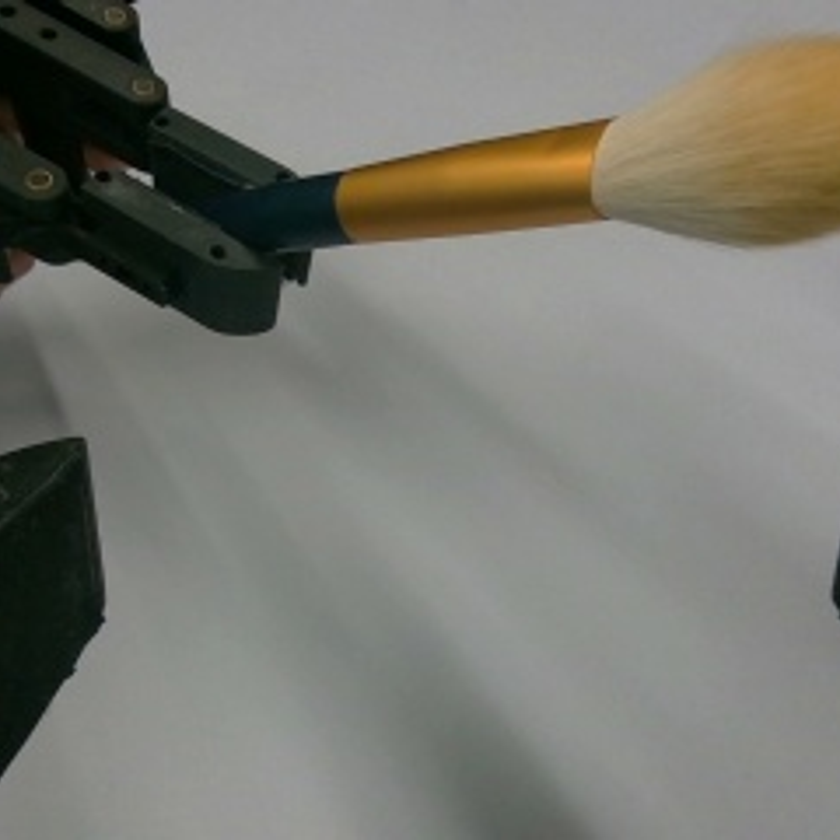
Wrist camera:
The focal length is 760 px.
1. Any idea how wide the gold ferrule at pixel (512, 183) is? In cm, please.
1.3 centimetres
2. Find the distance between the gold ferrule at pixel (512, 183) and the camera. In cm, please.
10.6 centimetres
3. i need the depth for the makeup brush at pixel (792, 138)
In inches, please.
3.2 inches
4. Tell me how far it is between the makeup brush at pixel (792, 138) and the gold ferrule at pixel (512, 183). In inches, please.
1.4 inches
